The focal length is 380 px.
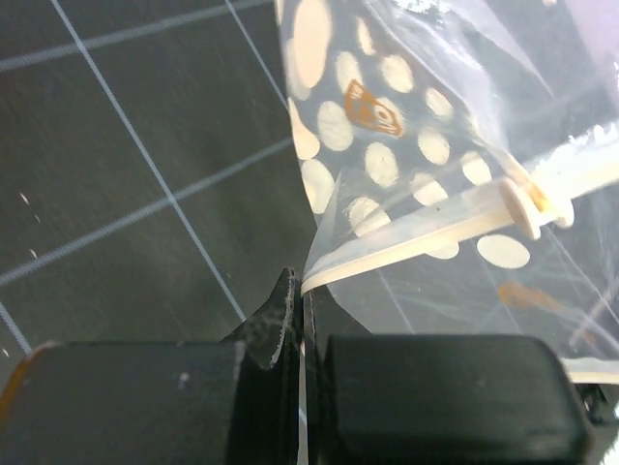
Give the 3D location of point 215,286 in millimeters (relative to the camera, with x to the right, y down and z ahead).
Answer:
(-61, 33, 243)

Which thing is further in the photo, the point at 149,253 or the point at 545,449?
the point at 149,253

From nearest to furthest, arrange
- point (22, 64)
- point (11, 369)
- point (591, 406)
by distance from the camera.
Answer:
point (11, 369)
point (22, 64)
point (591, 406)

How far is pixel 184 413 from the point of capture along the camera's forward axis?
0.100 ft

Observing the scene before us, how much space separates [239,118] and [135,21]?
0.090 metres

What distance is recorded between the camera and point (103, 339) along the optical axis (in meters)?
0.212

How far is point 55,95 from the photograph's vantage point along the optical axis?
22.1 cm

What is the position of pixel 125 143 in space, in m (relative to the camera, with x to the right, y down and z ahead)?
(-0.115, -0.056, 0.233)

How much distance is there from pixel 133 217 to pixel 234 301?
0.265 feet

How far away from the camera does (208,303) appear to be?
0.239m

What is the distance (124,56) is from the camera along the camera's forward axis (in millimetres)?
242

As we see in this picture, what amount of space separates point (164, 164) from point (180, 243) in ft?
0.170

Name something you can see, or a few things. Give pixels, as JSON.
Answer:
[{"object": "zip-top bag", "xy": [387, 145]}]

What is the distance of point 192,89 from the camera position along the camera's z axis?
25.7cm

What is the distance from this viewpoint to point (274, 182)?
10.71 inches

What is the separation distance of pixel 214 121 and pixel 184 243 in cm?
8.7

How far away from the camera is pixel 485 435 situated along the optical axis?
0.097 feet

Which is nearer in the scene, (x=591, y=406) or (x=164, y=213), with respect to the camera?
(x=164, y=213)
